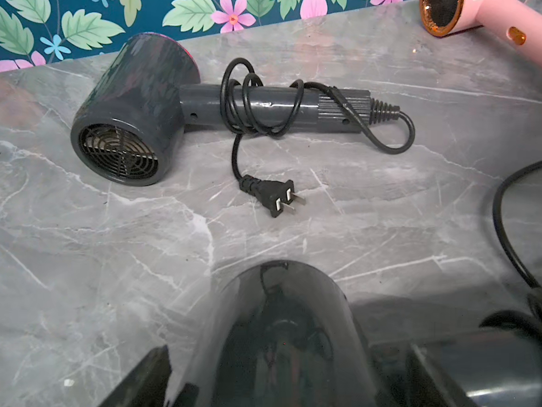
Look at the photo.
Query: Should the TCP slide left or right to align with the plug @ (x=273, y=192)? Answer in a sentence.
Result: Relative to the end effector, the plug @ (x=273, y=192) falls on the left.
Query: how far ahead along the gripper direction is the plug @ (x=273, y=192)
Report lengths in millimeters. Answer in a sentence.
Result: For the fingertips to be even with the plug @ (x=273, y=192), the arm must advance 144 mm.
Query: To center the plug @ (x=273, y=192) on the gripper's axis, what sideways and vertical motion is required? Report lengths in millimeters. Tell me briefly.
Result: Go 16 mm left and 20 mm down.
